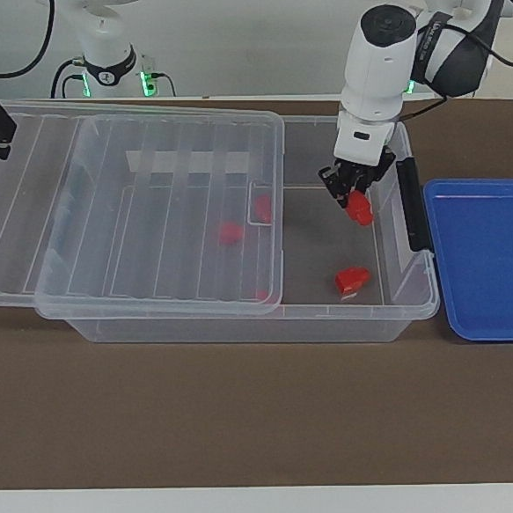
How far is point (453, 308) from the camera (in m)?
0.924
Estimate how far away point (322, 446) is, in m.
0.819
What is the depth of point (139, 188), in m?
0.868
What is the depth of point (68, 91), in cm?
142.2
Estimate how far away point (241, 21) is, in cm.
180.2
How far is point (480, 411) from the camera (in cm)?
85.2
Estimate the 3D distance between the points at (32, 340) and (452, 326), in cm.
70.7
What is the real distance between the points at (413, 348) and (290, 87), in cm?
133.2
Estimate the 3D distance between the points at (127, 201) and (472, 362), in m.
0.626
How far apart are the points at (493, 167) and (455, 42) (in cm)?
49.9
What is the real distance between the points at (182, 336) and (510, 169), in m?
0.749
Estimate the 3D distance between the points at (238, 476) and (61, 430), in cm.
27.9
